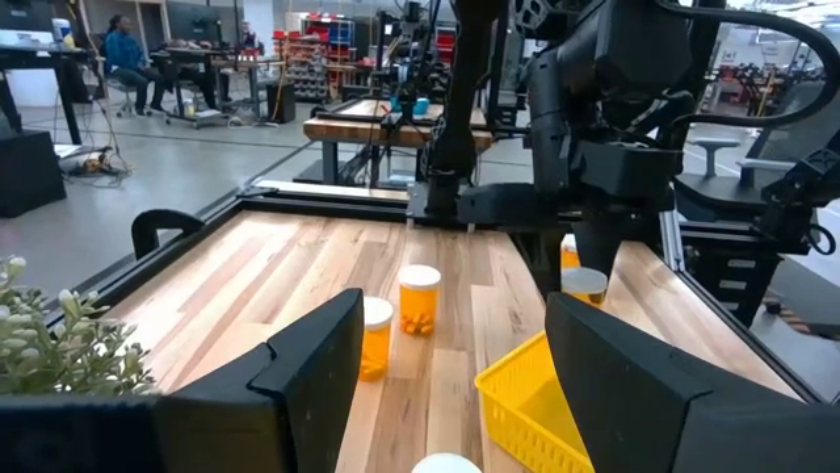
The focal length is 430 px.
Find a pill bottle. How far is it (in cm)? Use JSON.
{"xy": [418, 276], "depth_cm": 45.0}
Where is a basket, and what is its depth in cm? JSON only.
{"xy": [541, 451], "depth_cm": 29.6}
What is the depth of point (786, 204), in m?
0.669
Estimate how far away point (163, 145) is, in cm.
444.8
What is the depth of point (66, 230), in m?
2.560
